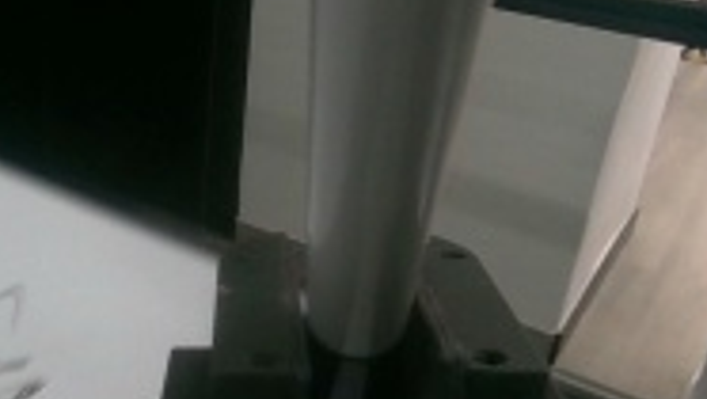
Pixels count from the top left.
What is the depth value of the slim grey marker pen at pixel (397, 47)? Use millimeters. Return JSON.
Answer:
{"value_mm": 59}
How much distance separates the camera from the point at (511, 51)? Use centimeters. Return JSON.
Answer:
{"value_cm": 152.2}
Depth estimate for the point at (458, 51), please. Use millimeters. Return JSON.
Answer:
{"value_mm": 61}
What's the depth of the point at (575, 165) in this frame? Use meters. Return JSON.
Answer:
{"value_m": 1.554}
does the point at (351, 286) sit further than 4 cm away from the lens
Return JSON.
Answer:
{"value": true}
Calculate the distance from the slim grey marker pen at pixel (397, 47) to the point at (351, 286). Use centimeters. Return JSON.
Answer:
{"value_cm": 2.9}
